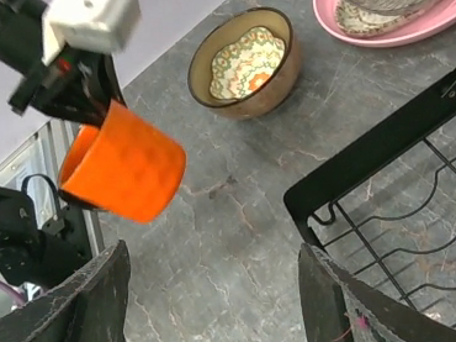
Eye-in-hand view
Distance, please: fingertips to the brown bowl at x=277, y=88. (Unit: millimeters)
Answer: 370 millimeters.
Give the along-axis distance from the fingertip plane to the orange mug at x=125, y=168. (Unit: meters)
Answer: 0.188 meters.
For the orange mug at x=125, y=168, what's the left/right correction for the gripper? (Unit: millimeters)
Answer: Left 74 millimeters.
